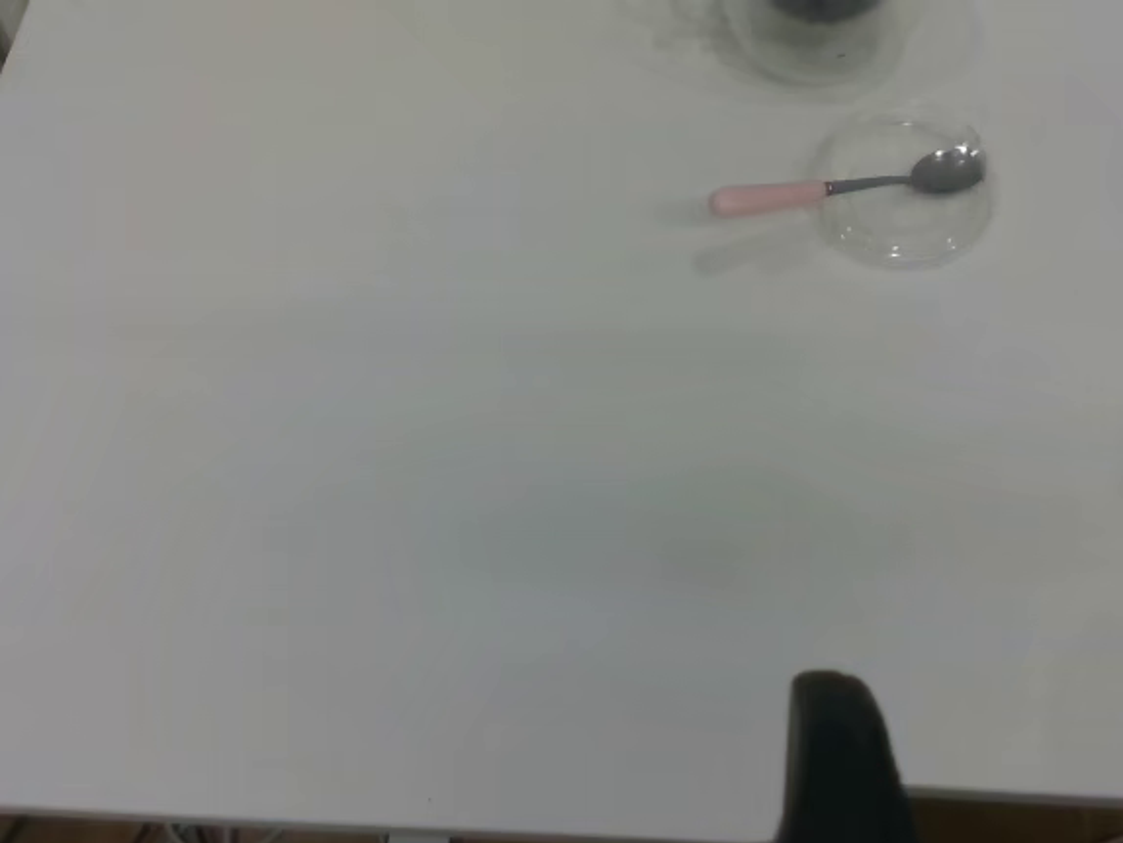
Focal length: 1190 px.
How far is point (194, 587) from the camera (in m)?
0.49
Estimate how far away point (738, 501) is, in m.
0.51
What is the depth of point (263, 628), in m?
0.48
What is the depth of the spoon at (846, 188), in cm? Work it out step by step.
True size ≈ 13.4 cm
Endpoints: (714, 212), (984, 164)
Apparent size = √((984 - 714)² + (212 - 164)²) = 274 px
Depth = focal length × true size / apparent size = 1190 × 13.4 / 274 = 58.2 cm
